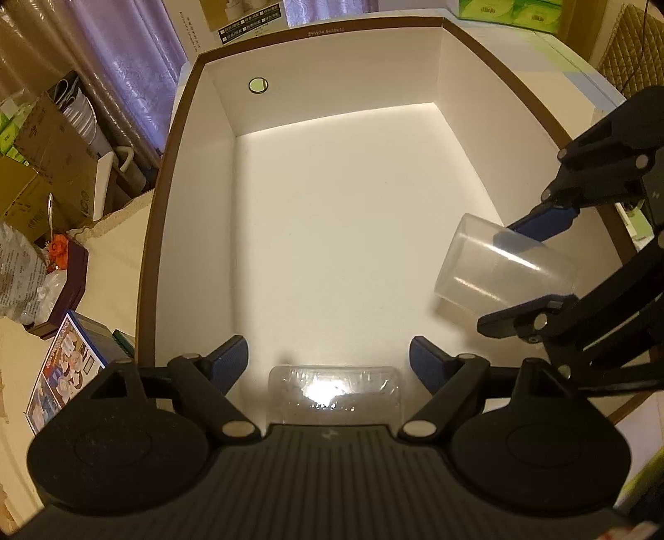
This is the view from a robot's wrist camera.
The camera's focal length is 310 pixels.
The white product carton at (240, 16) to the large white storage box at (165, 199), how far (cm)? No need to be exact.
That's roughly 30 cm.

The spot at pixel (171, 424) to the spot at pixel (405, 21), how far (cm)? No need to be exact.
That's roughly 31 cm.

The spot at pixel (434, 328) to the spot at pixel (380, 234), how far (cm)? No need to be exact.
That's roughly 8 cm.

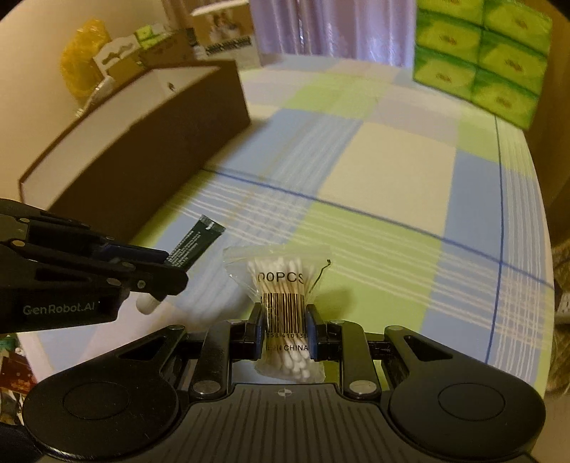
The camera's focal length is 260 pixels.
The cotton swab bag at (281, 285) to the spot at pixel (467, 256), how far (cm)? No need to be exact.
That's roughly 20 cm.

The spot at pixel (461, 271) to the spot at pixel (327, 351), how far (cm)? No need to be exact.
That's roughly 19 cm.

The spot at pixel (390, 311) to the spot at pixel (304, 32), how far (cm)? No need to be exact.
That's roughly 145 cm.

